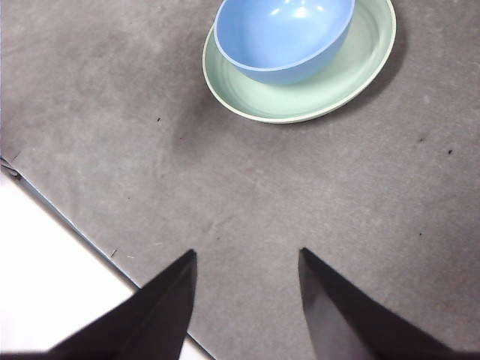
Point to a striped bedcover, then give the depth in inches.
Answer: This image doesn't seem to have a striped bedcover in it.
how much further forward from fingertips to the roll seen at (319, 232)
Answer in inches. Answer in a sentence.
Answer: I don't see the roll anywhere in the frame.
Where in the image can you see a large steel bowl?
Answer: I'd need a view that shows the large steel bowl, and this one doesn't.
